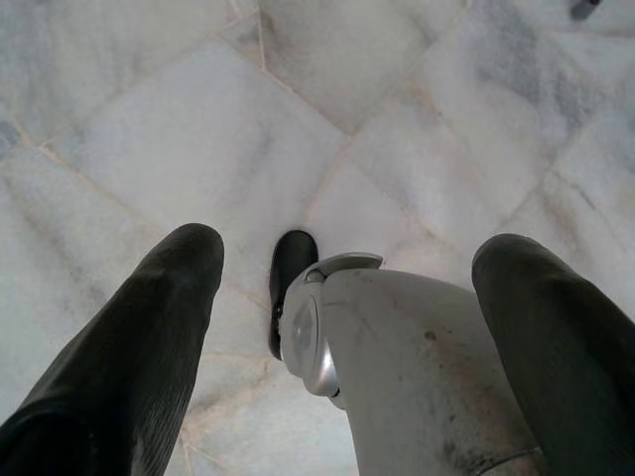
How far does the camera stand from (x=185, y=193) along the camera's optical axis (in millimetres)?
610

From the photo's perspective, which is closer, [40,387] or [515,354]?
[40,387]

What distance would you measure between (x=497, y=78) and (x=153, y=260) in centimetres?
70.3

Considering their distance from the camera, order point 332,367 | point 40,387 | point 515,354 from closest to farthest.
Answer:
point 40,387 < point 515,354 < point 332,367

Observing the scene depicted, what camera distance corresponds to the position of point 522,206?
66.2 centimetres

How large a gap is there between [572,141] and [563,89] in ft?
0.282

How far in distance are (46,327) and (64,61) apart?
1.294ft

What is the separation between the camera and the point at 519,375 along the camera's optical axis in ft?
0.254

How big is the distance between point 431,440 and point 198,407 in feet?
1.958

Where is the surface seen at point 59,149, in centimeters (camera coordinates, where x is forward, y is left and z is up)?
(59.5, 38.6, 12.8)

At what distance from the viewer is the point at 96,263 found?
600 millimetres

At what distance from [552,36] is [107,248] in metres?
0.778

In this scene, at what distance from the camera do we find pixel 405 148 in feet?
2.092

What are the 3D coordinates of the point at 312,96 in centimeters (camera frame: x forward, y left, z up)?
(62.1, 1.3, 21.4)

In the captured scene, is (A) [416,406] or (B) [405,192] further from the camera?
(B) [405,192]

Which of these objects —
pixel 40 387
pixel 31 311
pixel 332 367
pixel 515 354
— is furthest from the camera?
pixel 31 311

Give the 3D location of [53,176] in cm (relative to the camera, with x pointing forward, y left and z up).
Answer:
(59.5, 39.5, 8.8)

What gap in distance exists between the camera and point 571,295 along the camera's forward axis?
7.1cm

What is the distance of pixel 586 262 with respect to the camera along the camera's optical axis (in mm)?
677

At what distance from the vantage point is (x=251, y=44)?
61.3cm

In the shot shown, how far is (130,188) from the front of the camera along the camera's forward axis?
60.3cm

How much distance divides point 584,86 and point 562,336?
763 mm

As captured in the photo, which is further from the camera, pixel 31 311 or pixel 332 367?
pixel 31 311
